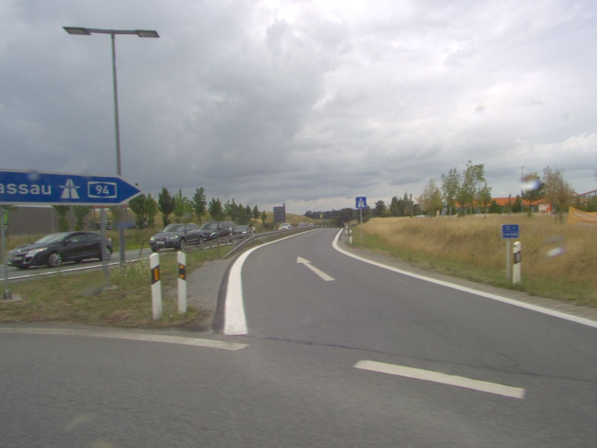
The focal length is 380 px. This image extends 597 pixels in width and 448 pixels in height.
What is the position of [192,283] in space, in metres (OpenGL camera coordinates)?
(-2.68, -1.47, -9.93)

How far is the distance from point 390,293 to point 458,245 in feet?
40.7

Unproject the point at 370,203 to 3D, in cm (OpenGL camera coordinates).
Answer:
(546, 150, -2853)

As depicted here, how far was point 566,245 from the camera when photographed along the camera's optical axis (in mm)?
13868

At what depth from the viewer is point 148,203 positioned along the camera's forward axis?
4722 centimetres

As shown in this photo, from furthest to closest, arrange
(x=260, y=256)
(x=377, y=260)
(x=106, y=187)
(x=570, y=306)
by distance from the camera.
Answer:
(x=260, y=256), (x=377, y=260), (x=106, y=187), (x=570, y=306)

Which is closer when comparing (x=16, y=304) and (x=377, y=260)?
(x=16, y=304)

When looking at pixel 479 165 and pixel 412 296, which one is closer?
pixel 412 296

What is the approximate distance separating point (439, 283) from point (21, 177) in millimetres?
9883

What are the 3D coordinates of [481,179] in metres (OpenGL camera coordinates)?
(16.82, 3.89, -34.06)

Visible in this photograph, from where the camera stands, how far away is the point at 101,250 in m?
18.2

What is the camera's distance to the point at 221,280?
400 inches

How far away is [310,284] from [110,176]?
228 inches

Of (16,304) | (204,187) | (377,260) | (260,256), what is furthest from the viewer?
(204,187)

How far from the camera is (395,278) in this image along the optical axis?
995 centimetres

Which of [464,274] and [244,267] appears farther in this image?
[244,267]

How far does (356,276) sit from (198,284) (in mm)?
4121

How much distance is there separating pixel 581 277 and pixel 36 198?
14214mm

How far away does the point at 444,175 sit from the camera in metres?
43.7

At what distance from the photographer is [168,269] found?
13.3 meters

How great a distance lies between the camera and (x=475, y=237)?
19.5 m

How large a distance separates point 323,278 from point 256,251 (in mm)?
10022

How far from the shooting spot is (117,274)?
11.8 meters
